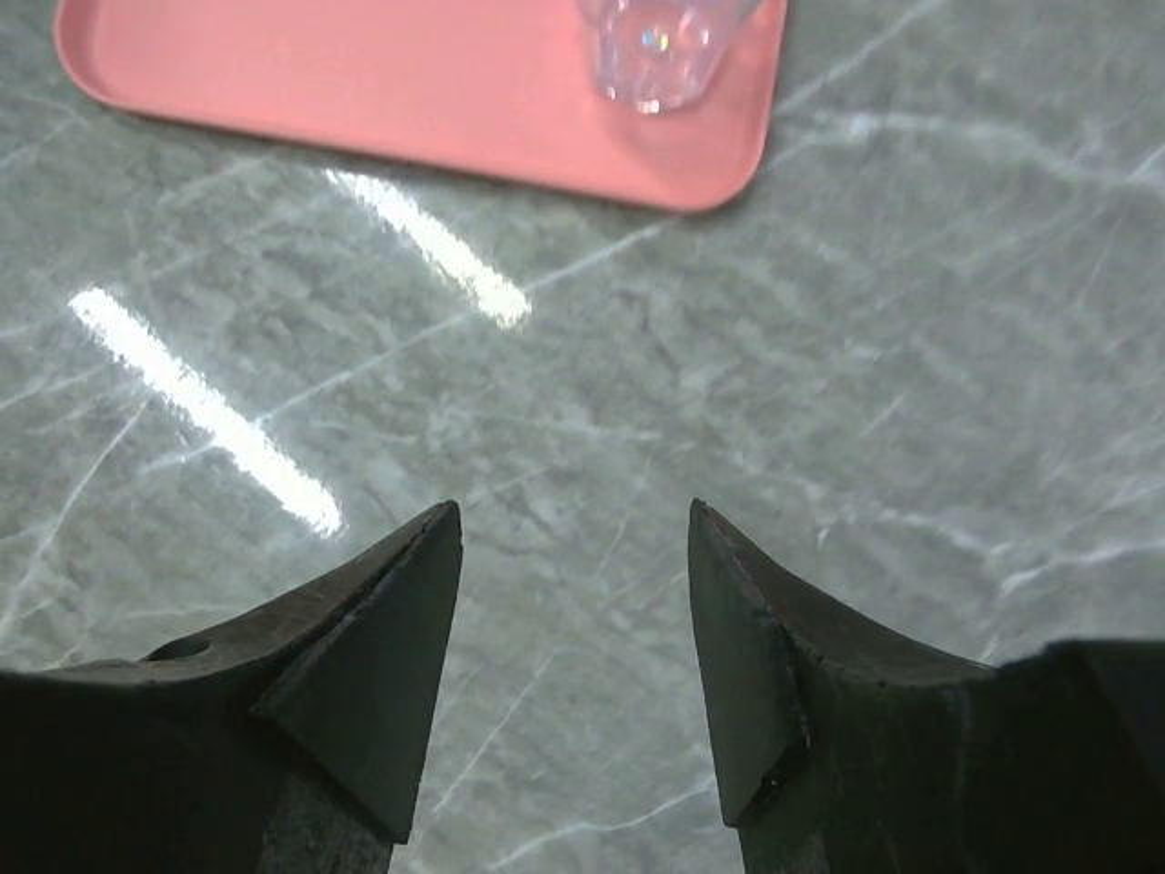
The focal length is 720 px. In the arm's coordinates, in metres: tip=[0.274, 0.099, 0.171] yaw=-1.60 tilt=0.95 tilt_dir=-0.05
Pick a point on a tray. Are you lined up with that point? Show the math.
Tray: pixel (364, 73)
Going straight down, the gripper lands at: (579, 503)
Gap right in the picture ≈ -0.095 m
Gap up in the picture ≈ 0.189 m
Picture right, in the arm's axes = (cos(yaw), sin(yaw)) = (cos(-1.60), sin(-1.60)) = (-0.029, -1.000)
Picture up, in the arm's axes = (-sin(yaw), cos(yaw)) = (1.000, -0.029)
Move = gap right * picture right + gap up * picture up = -0.095 * (-0.029, -1.000) + 0.189 * (1.000, -0.029) = (0.192, 0.090) m
New position = tip + move = (0.274, 0.099) + (0.192, 0.090) = (0.466, 0.189) m
Length of the move = sqrt(0.192^2 + 0.090^2) = 0.212 m
Lined up (within 0.02 m)? 0.212 >= 0.02, so no
